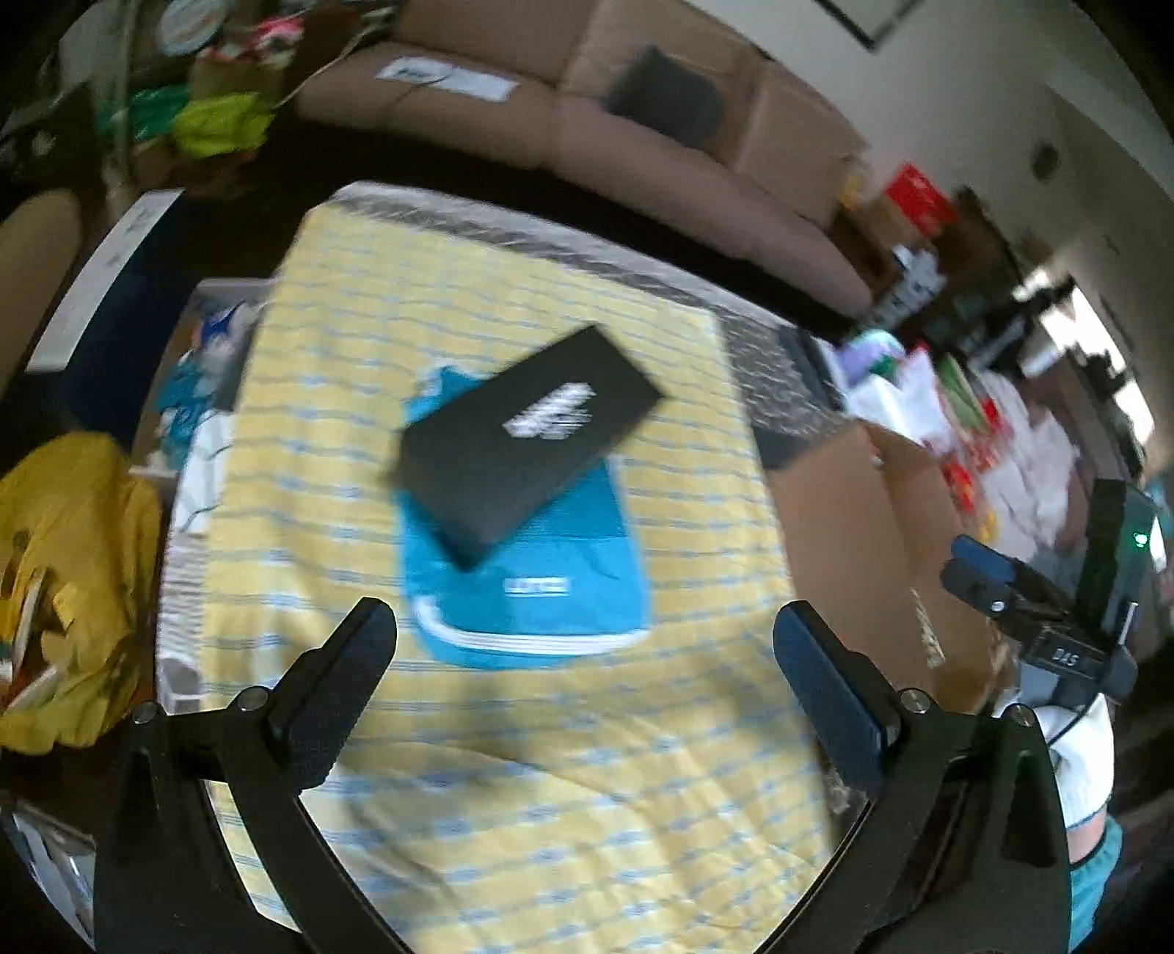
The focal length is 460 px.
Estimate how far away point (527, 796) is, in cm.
20.0
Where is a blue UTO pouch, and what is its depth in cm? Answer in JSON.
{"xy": [560, 591], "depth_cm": 31.1}
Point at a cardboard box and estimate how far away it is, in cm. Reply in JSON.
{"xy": [870, 521], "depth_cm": 36.5}
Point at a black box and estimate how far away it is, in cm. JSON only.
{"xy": [507, 445], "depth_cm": 26.6}
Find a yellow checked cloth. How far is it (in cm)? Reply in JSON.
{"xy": [637, 796], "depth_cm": 22.1}
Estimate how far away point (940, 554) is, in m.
0.476
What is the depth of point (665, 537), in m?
0.397
